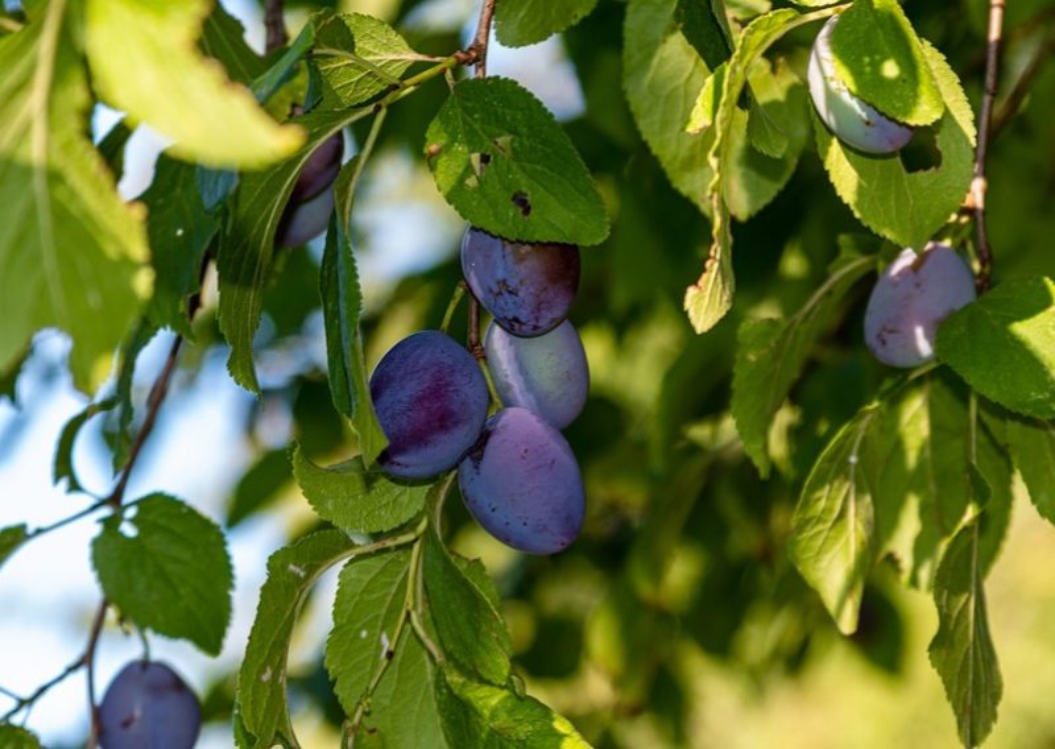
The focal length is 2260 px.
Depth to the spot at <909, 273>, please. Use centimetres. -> 70.4 cm.
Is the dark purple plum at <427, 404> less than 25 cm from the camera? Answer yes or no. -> No.
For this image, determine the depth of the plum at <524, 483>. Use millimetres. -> 638 mm.
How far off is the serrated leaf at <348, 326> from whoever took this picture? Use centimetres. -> 58.2 cm.
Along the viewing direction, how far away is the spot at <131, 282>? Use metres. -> 0.480 m.
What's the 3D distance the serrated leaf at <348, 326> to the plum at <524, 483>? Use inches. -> 3.3 in.
